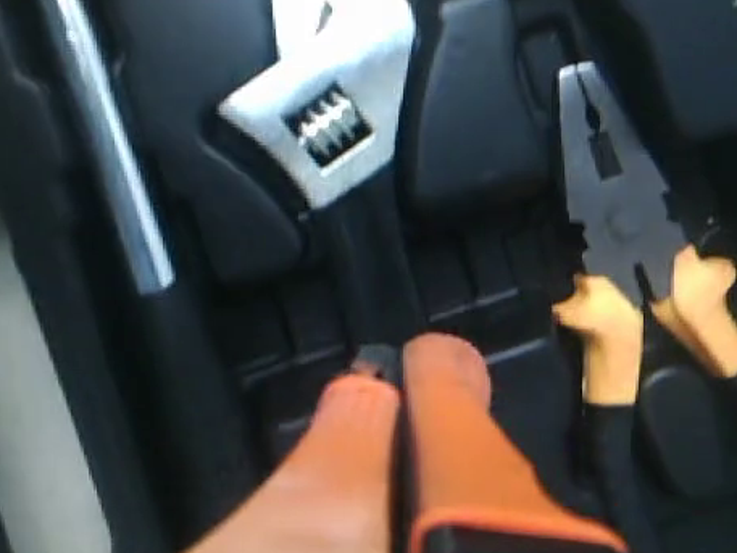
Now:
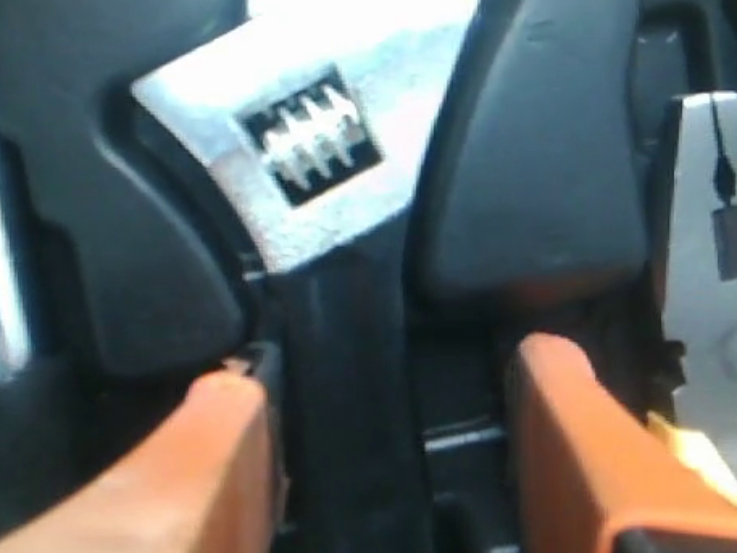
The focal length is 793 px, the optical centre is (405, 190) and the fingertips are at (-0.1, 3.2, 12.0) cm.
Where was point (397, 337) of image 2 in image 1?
[398, 242]
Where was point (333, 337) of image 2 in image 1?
[358, 246]
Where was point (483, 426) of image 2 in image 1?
[467, 300]
